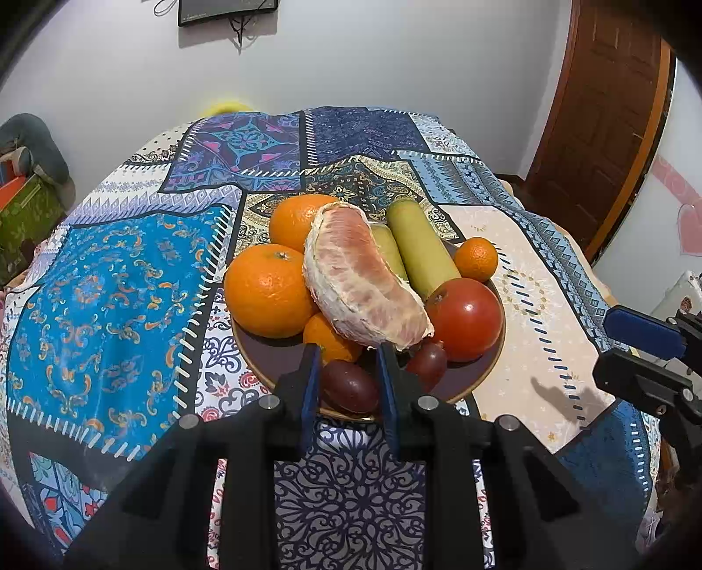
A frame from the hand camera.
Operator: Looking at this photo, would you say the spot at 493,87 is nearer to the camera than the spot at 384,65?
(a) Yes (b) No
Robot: b
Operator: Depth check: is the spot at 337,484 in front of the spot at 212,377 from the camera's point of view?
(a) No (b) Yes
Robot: b
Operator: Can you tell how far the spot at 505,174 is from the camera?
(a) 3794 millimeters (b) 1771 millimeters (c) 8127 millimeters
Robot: b
